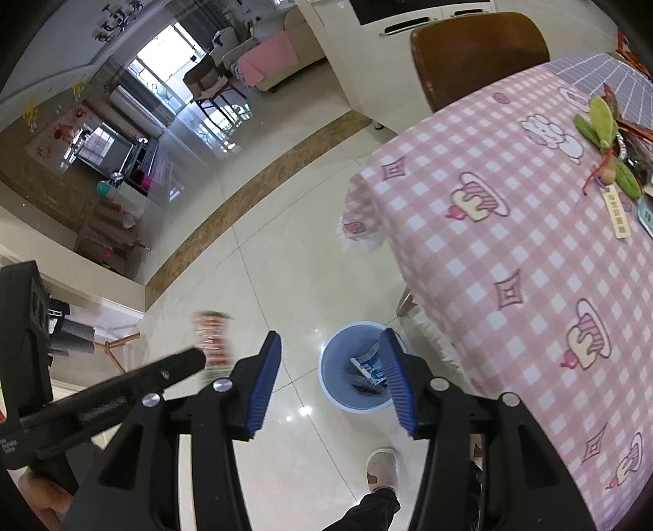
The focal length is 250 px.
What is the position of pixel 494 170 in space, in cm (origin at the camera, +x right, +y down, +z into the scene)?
(14.9, -9.3, 17.5)

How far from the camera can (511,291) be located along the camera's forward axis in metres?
0.14

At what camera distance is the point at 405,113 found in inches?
37.21

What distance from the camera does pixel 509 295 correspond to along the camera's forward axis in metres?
0.14

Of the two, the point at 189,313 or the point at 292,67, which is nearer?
the point at 189,313

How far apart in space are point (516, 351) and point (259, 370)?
15.7 centimetres

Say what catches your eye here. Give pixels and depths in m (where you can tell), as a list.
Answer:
- pink checked tablecloth [531, 253]: 0.142 m
- brown chair [478, 53]

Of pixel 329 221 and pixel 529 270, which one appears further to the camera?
pixel 329 221

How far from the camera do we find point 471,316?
14.8cm

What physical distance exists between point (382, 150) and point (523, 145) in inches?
5.98

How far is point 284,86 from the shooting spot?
208.9 centimetres

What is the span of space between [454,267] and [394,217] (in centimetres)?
6.5

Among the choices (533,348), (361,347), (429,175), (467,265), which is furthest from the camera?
(361,347)

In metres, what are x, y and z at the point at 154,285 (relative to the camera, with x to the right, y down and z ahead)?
(-1.377, 0.092, 1.637)

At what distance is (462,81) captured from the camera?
0.23 metres

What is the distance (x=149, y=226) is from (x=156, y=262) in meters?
0.71

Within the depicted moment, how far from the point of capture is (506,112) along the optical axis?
18.8 cm

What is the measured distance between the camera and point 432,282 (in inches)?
6.78
